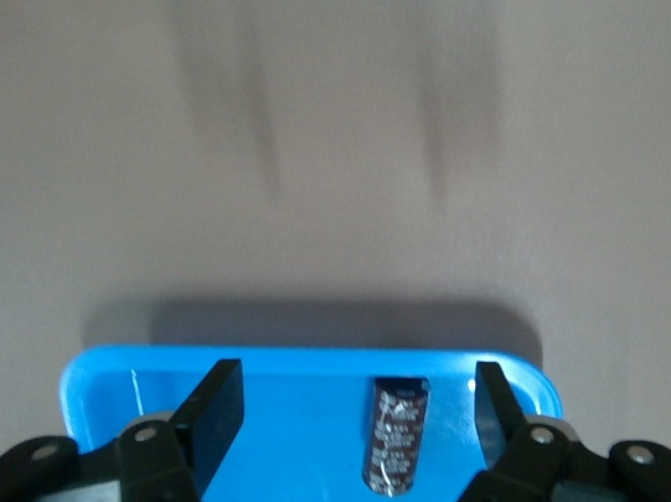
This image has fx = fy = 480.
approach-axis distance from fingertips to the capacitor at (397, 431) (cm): 7.5
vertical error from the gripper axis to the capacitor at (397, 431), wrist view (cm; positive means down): 5.6
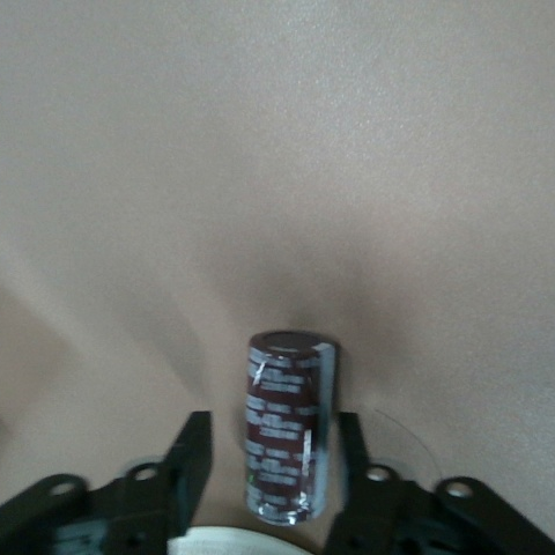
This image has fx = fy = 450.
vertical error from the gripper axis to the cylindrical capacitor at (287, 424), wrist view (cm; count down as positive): -1.7
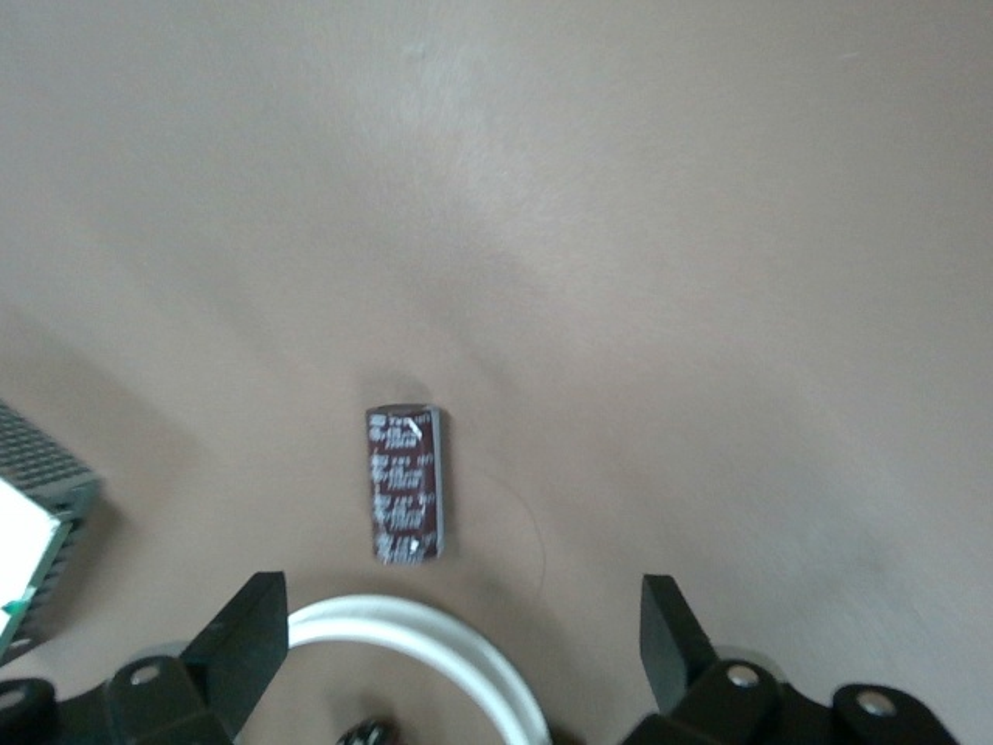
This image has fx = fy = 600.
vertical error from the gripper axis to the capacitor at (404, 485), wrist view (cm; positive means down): -1.3
